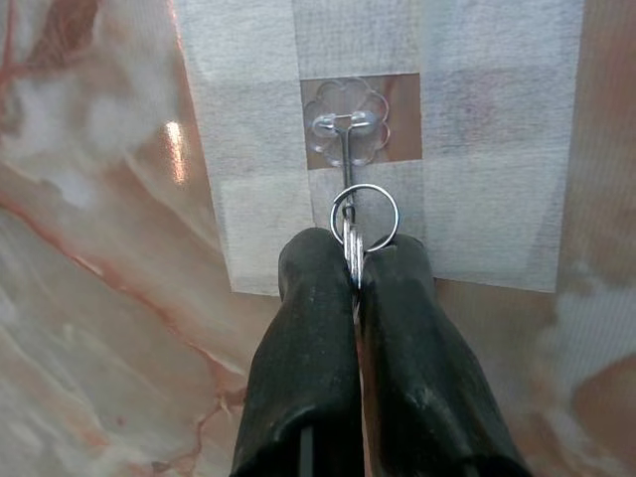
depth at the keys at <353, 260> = 105 millimetres.
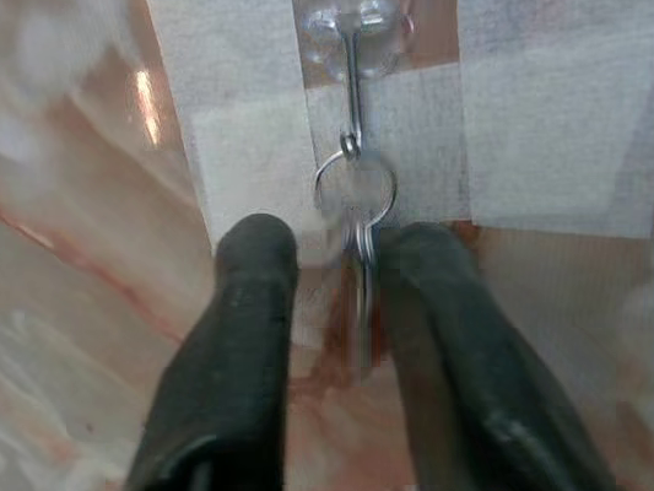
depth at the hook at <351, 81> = 101 millimetres.
